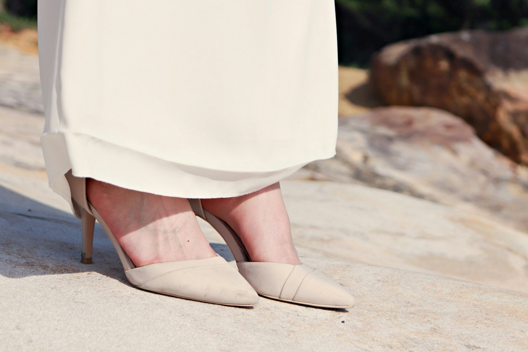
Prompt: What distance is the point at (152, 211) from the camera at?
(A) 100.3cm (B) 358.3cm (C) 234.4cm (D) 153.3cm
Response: A

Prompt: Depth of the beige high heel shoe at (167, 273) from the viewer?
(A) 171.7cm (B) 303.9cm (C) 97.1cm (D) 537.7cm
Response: C

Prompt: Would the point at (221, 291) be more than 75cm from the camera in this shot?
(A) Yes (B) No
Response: A

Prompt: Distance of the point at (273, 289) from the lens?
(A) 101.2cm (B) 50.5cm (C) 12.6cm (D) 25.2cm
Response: A

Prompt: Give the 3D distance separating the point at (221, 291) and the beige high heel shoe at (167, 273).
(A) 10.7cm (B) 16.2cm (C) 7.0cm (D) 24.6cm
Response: C

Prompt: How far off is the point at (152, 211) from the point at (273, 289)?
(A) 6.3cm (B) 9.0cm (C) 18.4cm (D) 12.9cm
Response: C

